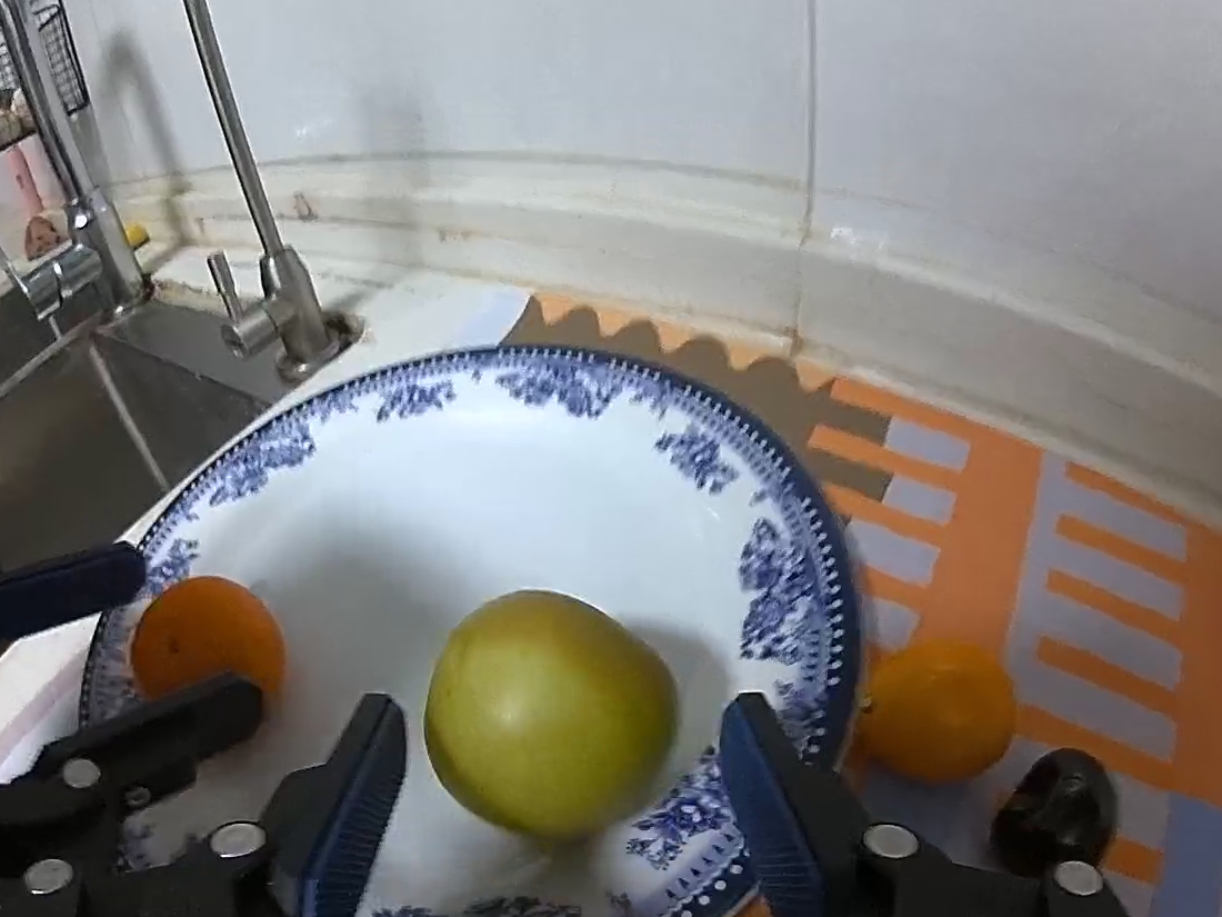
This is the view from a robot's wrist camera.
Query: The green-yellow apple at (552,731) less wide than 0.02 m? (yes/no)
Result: No
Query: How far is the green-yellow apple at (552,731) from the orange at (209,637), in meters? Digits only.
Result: 0.090
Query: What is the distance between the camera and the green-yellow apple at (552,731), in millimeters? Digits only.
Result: 109
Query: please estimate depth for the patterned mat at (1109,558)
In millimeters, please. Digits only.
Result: 161
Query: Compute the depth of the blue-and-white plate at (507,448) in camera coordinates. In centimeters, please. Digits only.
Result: 22.2
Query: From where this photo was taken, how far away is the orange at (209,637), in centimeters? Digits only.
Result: 14.6
